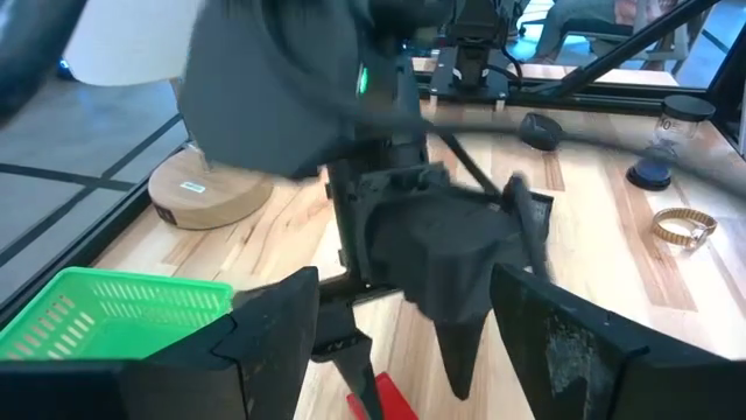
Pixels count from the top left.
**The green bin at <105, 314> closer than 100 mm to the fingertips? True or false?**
False

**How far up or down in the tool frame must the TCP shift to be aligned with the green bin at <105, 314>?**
142 mm down

